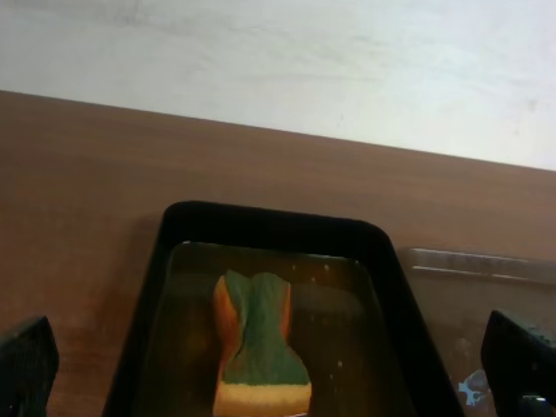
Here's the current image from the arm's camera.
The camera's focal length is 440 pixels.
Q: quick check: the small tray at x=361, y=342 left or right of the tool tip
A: right
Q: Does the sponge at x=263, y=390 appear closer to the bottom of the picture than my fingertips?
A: yes
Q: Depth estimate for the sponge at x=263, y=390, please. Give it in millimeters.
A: 240 millimetres
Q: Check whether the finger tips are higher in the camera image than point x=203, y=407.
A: yes
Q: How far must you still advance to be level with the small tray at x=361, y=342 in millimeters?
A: 159 millimetres
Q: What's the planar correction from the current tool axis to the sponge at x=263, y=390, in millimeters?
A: left: 4 millimetres; down: 137 millimetres
